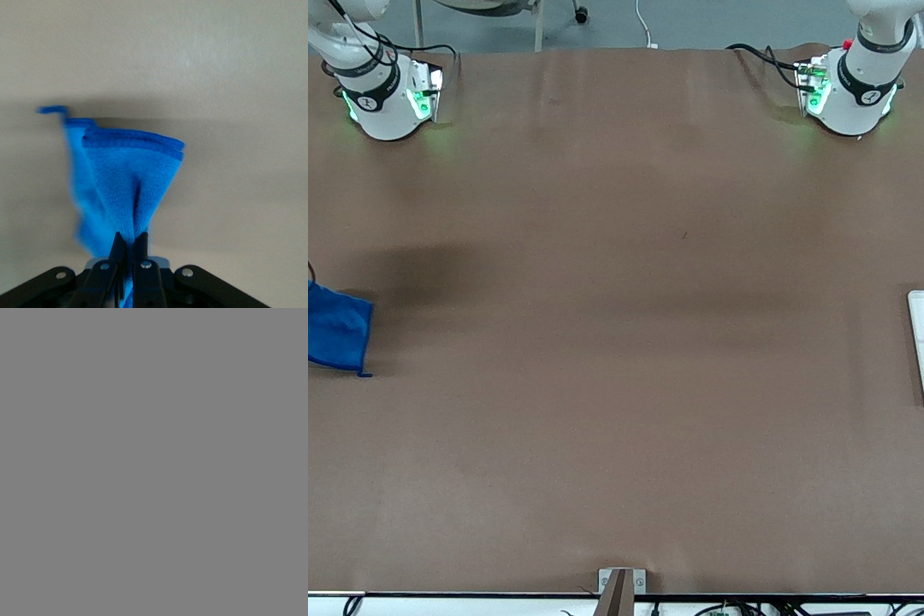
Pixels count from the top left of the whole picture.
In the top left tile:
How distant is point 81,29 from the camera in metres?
0.22

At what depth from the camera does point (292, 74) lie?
23.8 cm

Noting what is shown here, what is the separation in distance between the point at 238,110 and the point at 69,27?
176 millimetres

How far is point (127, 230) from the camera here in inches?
5.94

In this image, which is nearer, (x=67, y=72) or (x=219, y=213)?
(x=67, y=72)

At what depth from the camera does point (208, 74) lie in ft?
0.77

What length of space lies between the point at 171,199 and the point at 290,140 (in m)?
0.14

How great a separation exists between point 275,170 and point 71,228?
229mm

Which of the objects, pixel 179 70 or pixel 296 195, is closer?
pixel 179 70

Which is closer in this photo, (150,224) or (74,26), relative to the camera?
(74,26)

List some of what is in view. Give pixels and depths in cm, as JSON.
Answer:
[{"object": "towel", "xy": [127, 186], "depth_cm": 16.2}]

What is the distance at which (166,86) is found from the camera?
23.8cm

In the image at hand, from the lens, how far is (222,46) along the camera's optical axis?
23.0cm

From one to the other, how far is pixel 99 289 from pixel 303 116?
247mm

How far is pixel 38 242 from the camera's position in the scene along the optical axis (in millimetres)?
277

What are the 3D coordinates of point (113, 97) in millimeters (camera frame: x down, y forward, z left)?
(-54, 239, 39)

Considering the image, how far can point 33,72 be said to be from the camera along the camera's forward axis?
0.23 m

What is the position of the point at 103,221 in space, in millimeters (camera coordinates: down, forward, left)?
(61, 220, 45)
